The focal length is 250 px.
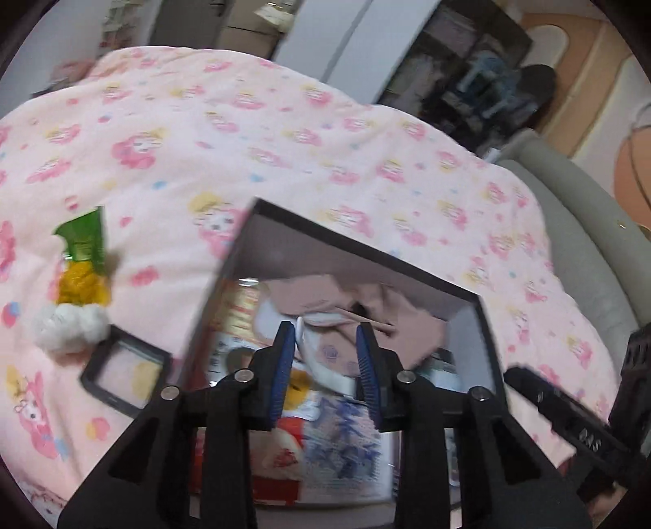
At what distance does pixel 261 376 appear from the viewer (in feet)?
0.28

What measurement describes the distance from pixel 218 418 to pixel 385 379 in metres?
0.06

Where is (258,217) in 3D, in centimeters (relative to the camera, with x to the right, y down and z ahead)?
(-6.1, -4.9, 22.2)

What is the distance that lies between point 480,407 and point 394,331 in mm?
206

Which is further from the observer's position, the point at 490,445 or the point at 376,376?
the point at 376,376

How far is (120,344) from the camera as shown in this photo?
6.63 inches

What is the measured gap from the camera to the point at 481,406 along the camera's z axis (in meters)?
0.06

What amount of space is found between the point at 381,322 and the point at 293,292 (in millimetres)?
101

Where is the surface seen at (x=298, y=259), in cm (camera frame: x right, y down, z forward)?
(-2.7, -1.1, 25.3)

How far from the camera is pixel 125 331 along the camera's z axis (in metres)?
0.17

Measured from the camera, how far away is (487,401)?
0.211 ft

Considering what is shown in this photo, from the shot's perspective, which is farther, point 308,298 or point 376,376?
point 308,298

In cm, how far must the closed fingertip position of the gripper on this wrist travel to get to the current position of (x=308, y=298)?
11.9

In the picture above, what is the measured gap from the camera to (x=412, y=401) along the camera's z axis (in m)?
0.07

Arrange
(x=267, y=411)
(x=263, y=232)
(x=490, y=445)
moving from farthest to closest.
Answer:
(x=263, y=232) → (x=267, y=411) → (x=490, y=445)

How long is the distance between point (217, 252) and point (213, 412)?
8.73 inches

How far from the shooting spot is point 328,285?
257 millimetres

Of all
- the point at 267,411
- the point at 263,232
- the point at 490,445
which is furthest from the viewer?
the point at 263,232

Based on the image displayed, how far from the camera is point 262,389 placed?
79 millimetres

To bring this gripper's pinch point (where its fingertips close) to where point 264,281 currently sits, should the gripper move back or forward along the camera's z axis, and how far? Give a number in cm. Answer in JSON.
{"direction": "forward", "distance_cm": 12.8}

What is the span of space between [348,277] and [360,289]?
0.067 feet

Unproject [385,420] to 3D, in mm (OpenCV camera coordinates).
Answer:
(20, 50, 70)

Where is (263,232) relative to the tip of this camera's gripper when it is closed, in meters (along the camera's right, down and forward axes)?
(-0.058, -0.071, 0.102)

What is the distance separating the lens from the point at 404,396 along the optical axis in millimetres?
77

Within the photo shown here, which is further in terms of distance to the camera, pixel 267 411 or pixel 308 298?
pixel 308 298

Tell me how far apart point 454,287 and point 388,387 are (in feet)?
0.82

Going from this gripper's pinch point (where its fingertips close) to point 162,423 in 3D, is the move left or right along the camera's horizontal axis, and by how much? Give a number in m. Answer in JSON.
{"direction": "left", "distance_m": 0.051}
